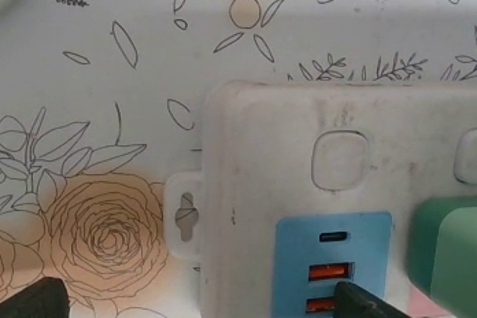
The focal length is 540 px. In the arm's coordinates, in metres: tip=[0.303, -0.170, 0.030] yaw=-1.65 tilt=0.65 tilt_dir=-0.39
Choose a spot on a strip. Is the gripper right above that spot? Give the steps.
Strip: pixel (377, 167)
Where the gripper would land: (187, 272)
Gap right in the image ≈ 0.046 m
Gap up in the image ≈ 0.034 m
Image right, in the arm's axes = (cos(yaw), sin(yaw)) = (cos(-1.65), sin(-1.65)) = (-0.079, -0.997)
Image up, in the arm's axes = (-sin(yaw), cos(yaw)) = (0.997, -0.079)
Move = gap right * image right + gap up * image up = 0.046 * (-0.079, -0.997) + 0.034 * (0.997, -0.079) = (0.030, -0.049) m
Target = tip + move = (0.303, -0.170) + (0.030, -0.049) = (0.333, -0.219) m
Length of the move = sqrt(0.030^2 + (-0.049)^2) = 0.057 m
Lined up (within 0.02 m)? 0.057 >= 0.02, so no
